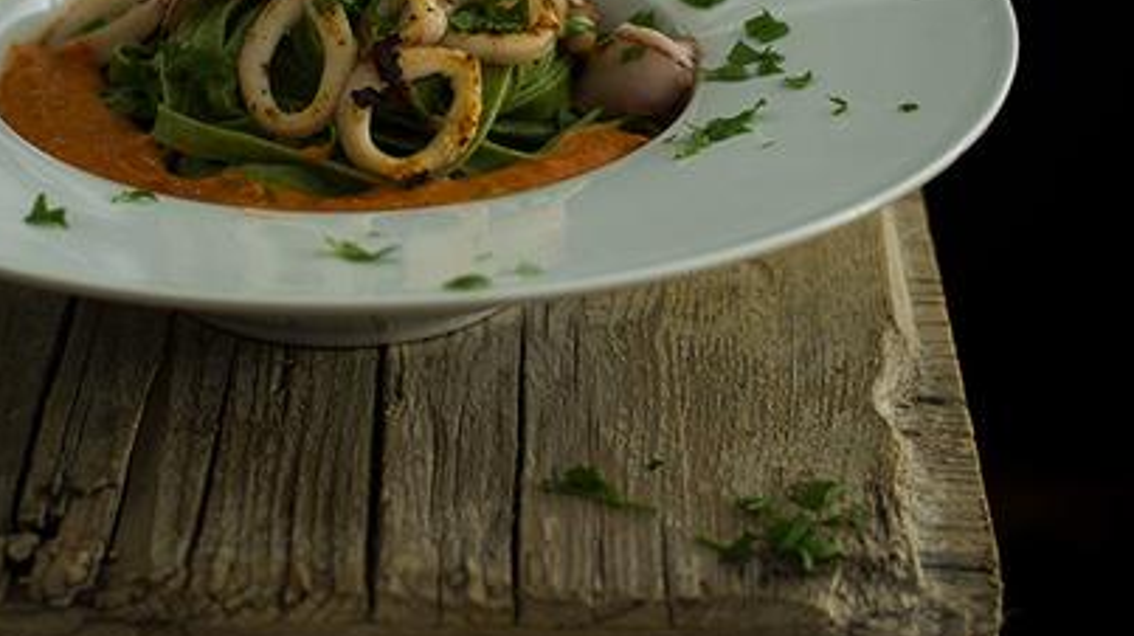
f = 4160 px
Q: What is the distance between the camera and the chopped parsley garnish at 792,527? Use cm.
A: ~92.2 centimeters
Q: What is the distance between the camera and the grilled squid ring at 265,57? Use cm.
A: ~96.1 centimeters
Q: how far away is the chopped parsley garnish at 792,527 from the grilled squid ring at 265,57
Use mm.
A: ~163 millimeters
